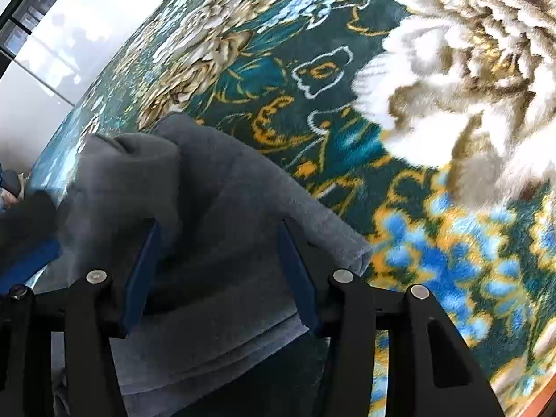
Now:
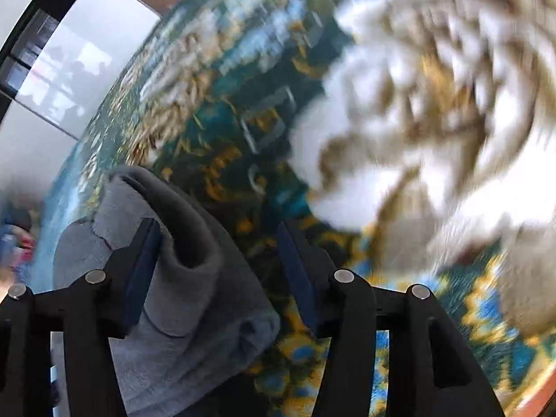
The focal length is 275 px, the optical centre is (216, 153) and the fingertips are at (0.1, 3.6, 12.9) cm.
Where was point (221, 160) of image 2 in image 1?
[270, 107]
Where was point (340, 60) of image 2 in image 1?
[397, 24]
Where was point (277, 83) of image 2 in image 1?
[330, 39]
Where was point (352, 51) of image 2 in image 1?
[408, 17]
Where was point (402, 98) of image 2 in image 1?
[460, 61]
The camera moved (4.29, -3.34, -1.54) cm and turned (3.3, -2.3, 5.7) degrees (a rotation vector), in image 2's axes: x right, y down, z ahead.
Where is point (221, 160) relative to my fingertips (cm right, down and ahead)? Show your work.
Same point in image 1: (270, 107)
Lens distortion: small
With the camera's turn undone = (270, 107) rotated by (-3.3, 2.3, -5.7) degrees = (277, 117)
Disparity in x = 277 - 221 = 56 px
Pixels from centre = 277 - 216 = 61 px
Depth = (focal length · move right - pixels from centre · move ahead) / disparity = (275 · 4.29 - 61 · (-1.54)) / 56 = (1179.75 - (-93.94)) / 56 = 1273.69 / 56 = 22.7 cm
Right of the camera = (x - centre x) · depth / focal length = (221 - 216) · 22.7 / 275 = 0.4 cm
Down from the camera = (y - centre y) · depth / focal length = (160 - 153) · 22.7 / 275 = 0.6 cm
Offset = (right, down, depth) - fingertips = (0.4, 0.6, 22.7) - (0.1, 3.6, 12.9) = (0.3, -3.0, 9.8) cm
Between the fingers? no
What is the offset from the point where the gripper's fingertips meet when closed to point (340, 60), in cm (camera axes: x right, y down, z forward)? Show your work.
Same point in image 1: (397, 24)
Lens distortion: too large to triangulate
Estimated depth ≈ 16.6 cm
Right of the camera ≈ 8.4 cm
Down from the camera ≈ -6.3 cm
Offset = (right, down, depth) - fingertips = (8.4, -6.3, 16.6) - (0.1, 3.6, 12.9) = (8.3, -9.9, 3.7) cm
Between the fingers? no
